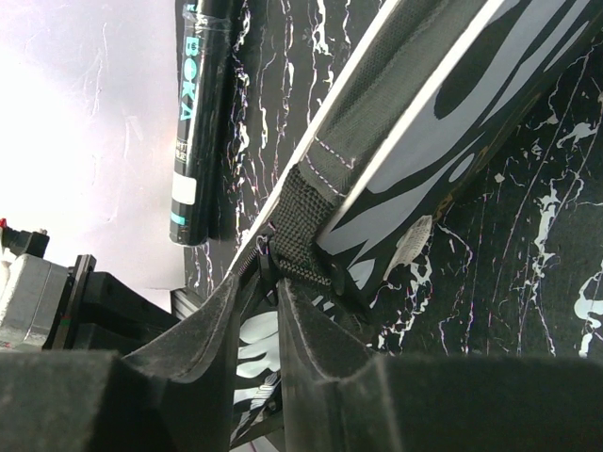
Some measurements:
- the spot at 457,305/the spot at 12,347 closer to camera: The spot at 12,347.
- further back: the spot at 301,350 or the spot at 74,184: The spot at 74,184.
- distance the spot at 25,272 to the spot at 74,184: 58.4 cm.
- the spot at 25,272 vs the spot at 58,82 nearer: The spot at 25,272.
- estimated 3D distance, the spot at 58,82 to the spot at 457,305: 70.3 cm.
- the spot at 249,47 depth from viewpoint: 54.0 cm.
